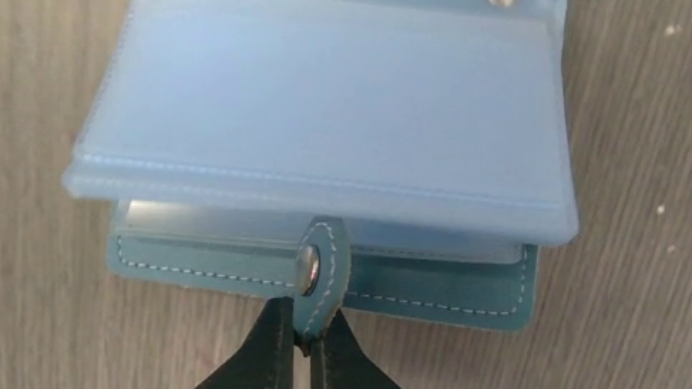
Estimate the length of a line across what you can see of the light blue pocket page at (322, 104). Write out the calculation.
Real size ≈ 9.2 cm
Edges: (98, 98), (563, 111)
Size in pixels = √((563 − 98)² + (111 − 98)²) = 465 px
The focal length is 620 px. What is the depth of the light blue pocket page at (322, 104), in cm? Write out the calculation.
Depth = focal length × real size / size in pixels = 620 × 9.2 / 465 = 12.3 cm
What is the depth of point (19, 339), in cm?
18.9
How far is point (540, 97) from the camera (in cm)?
12.5
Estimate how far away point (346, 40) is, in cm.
13.3
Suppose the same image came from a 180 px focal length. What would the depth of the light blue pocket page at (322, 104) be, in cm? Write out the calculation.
Depth = focal length × real size / size in pixels = 180 × 9.2 / 465 = 3.6 cm
